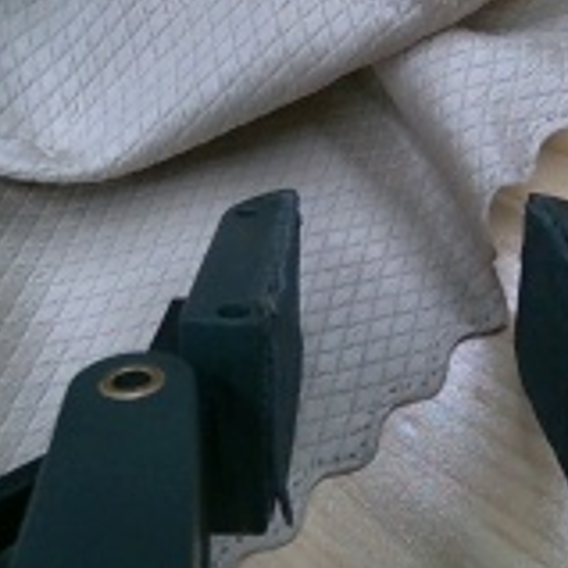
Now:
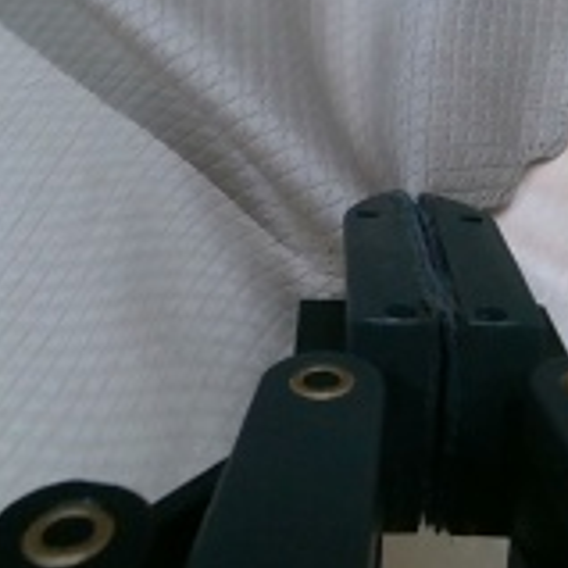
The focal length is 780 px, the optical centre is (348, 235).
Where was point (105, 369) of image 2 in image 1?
hidden
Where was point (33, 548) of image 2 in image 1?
on the gripper
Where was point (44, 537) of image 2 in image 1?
on the gripper
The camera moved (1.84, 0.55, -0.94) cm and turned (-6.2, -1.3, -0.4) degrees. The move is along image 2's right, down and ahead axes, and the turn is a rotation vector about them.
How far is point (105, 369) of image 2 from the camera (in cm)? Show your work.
In image 1: hidden, so can't triangulate
Depth ≈ 9.6 cm
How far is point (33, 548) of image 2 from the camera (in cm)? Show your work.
In image 1: it moves with the camera, so can't triangulate
Depth ≈ 5.7 cm
